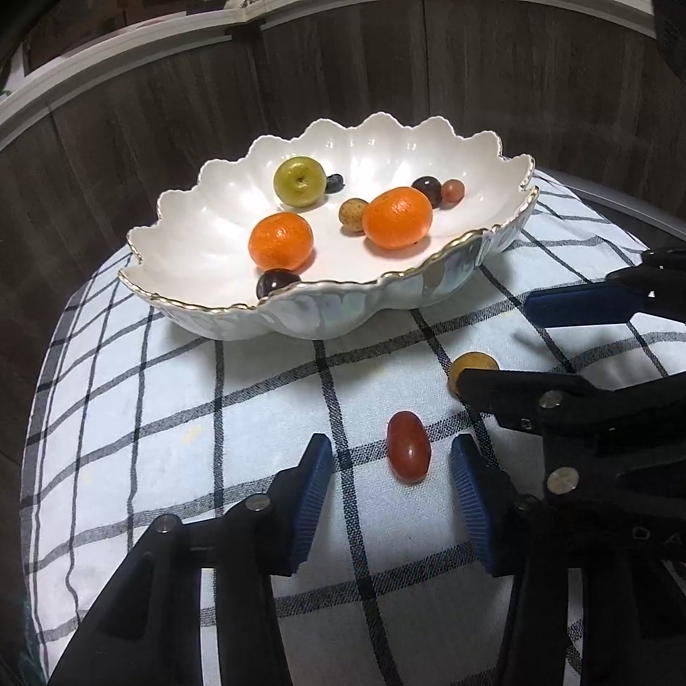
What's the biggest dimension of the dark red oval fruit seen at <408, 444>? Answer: Around 3.0 cm
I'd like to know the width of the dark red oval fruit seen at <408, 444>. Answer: Around 1.7 cm
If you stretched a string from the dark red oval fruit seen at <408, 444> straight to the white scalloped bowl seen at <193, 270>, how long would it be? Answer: Around 19.7 cm
